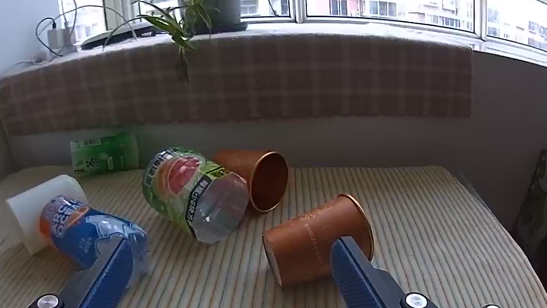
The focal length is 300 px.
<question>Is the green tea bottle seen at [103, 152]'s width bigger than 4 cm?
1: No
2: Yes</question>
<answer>2</answer>
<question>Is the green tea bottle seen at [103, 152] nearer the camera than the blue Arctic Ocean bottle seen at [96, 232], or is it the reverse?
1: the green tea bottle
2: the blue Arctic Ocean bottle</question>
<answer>2</answer>
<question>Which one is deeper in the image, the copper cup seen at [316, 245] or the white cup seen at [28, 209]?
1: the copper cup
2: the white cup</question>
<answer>2</answer>
